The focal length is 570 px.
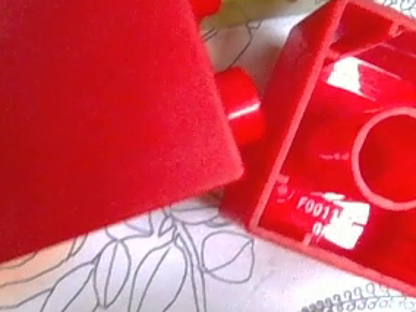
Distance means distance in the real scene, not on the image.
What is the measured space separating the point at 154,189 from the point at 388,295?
5.6cm

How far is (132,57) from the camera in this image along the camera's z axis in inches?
2.40

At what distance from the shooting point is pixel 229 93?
0.066 m

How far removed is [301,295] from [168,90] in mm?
50

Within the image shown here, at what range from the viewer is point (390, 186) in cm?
8.1

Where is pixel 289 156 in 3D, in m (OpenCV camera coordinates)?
(0.012, 0.000, 0.091)

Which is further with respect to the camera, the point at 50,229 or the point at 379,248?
the point at 379,248

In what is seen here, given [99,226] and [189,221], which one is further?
[189,221]

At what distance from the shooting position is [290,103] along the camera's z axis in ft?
0.246

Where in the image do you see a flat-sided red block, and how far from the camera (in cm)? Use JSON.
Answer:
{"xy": [28, 97], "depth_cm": 5.9}

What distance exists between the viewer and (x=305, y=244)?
0.238ft

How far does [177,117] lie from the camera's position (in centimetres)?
6.2

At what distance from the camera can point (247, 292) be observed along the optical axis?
0.311ft

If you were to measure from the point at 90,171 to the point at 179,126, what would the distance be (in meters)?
0.011

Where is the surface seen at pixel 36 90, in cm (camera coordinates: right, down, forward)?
(-1.8, -0.7, 5.9)

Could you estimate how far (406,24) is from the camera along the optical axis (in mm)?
74

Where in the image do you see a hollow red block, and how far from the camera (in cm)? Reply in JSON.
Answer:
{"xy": [402, 170], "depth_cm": 8.2}

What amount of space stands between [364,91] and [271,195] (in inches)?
0.84
